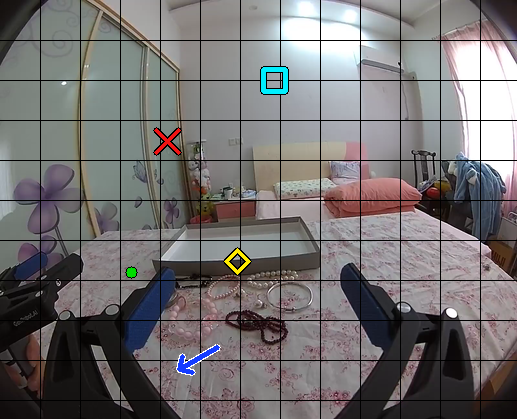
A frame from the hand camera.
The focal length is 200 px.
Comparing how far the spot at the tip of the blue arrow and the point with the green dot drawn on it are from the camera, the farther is the point with the green dot drawn on it.
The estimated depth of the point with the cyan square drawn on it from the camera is 211.1 cm.
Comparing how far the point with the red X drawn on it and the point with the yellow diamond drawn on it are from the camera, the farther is the point with the red X drawn on it.
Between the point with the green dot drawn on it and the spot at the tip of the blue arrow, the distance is 28.2 cm.
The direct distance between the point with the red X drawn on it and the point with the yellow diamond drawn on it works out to 202.5 cm.
